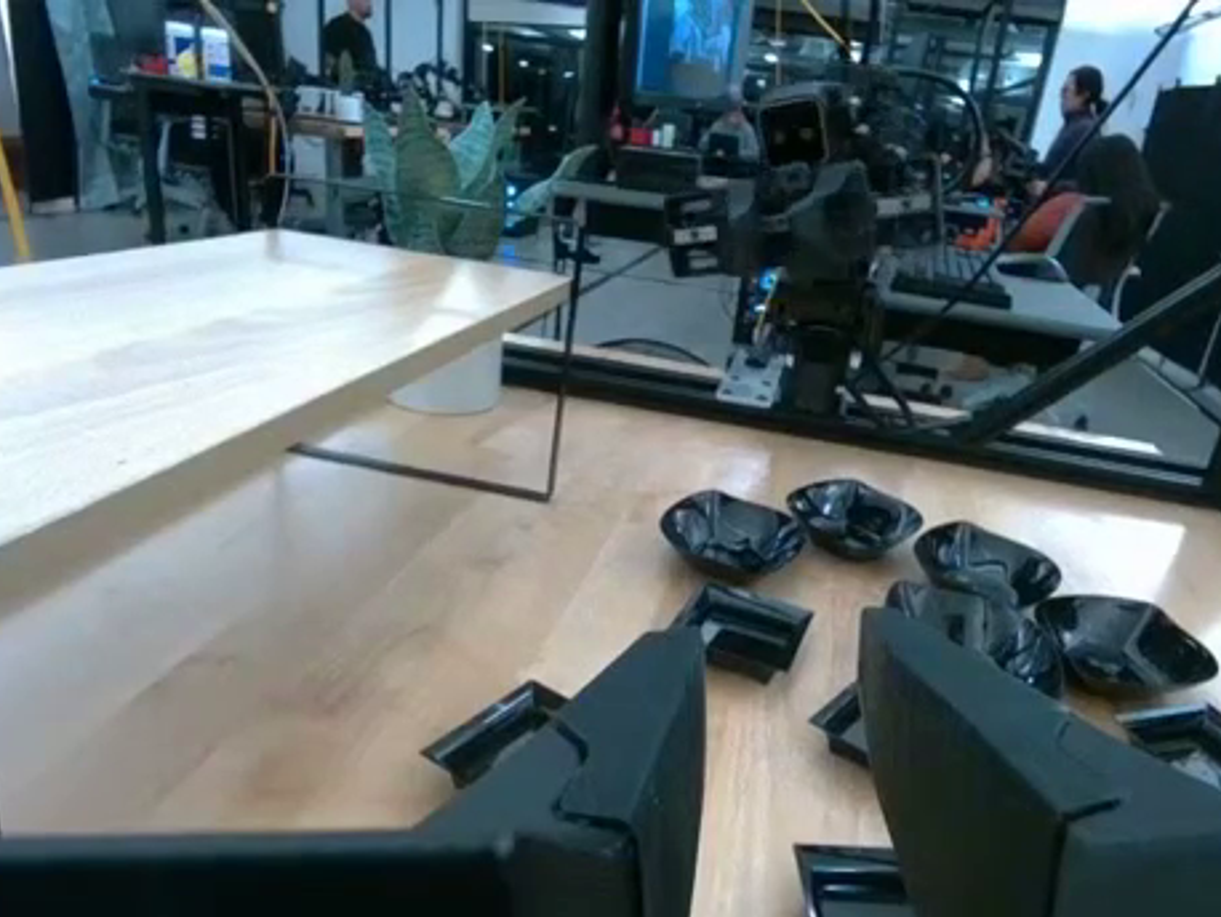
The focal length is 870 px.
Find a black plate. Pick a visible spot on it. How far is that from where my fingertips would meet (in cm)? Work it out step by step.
Where the fingertips would meet: at (772, 641), depth ≈ 11.0 cm
Black plate: at (734, 537), depth ≈ 50.8 cm
Ahead = object depth - fingertip depth = 50.8 - 11.0 = 39.8 cm
Right of the fingertips ≈ 1.4 cm
Down from the fingertips ≈ 0.9 cm
Distance = √(ahead² + right² + down²) = √(39.8² + 1.4² + 0.9²) = 39.8 cm
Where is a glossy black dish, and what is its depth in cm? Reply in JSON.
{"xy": [1131, 654], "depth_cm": 43.0}
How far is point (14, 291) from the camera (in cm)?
34.1
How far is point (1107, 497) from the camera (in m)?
0.715
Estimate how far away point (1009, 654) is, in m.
0.410
